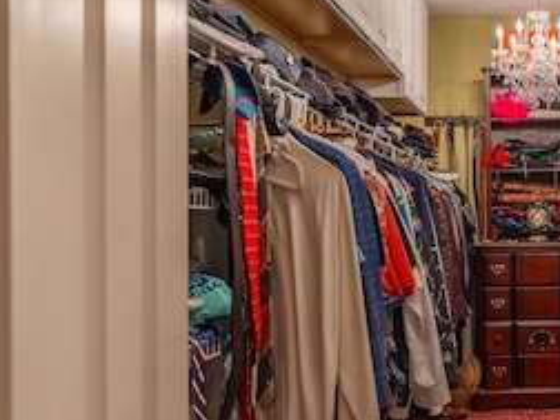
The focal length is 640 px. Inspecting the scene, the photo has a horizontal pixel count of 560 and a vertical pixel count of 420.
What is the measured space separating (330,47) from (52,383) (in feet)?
9.02

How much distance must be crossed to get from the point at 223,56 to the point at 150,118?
69cm

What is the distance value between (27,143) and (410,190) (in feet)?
7.07

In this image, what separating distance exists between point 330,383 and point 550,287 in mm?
2596

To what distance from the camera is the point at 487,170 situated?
4.27 metres

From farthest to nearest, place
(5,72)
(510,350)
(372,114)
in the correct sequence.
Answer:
(510,350) > (372,114) > (5,72)

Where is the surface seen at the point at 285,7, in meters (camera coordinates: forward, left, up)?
(2.58, -0.04, 0.79)

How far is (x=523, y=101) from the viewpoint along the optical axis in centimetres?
421

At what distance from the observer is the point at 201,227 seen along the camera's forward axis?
148 centimetres

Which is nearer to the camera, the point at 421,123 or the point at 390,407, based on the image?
the point at 390,407

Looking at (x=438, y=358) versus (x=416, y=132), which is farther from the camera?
(x=416, y=132)

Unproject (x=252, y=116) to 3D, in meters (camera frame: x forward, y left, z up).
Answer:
(1.45, 0.05, 0.20)

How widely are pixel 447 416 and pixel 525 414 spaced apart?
0.47m

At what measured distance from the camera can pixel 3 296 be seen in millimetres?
535

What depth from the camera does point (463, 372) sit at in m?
3.60

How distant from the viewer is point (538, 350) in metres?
3.66

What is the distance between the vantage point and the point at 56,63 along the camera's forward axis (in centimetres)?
59

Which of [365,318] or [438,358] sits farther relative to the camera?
[438,358]

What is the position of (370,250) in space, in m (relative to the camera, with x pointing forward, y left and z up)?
(1.73, -0.25, -0.11)

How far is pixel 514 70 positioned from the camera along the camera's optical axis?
3412 millimetres

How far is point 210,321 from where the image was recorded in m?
1.34

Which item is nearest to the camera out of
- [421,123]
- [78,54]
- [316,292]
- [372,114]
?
[78,54]

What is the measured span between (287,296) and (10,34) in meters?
1.13
